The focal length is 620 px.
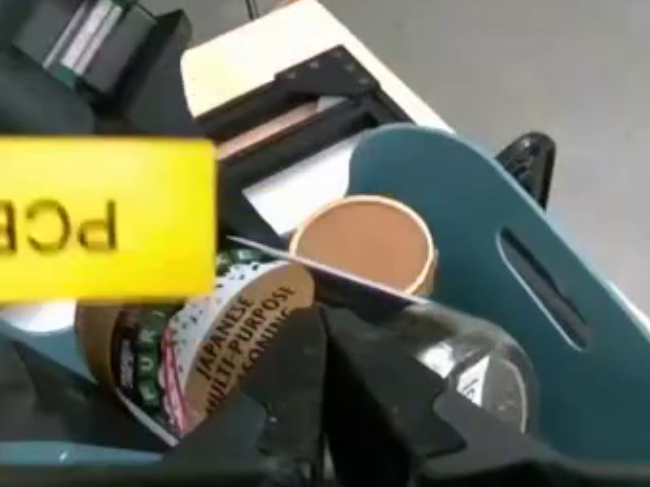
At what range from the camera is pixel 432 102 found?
5.526 feet

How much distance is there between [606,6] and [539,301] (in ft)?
6.13

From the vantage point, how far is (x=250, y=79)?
49.6cm

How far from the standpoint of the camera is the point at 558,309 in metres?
0.25

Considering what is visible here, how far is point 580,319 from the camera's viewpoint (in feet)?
0.80

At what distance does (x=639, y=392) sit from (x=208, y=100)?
372mm

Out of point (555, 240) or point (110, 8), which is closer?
point (110, 8)

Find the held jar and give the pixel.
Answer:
(200, 342)

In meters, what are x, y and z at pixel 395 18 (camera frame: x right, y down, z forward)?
(0.220, -0.710, 1.962)

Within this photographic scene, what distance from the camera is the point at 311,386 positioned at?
75mm

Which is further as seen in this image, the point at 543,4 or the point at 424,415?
the point at 543,4

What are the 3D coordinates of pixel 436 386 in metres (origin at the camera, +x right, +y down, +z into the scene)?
(0.013, 0.017, 0.076)

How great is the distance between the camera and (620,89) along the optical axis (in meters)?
1.61

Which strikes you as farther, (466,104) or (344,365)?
(466,104)

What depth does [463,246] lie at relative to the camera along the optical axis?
29.6 cm

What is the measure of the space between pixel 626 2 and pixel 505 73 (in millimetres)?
457

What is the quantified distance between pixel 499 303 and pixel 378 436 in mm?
234

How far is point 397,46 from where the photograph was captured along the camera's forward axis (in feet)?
6.13
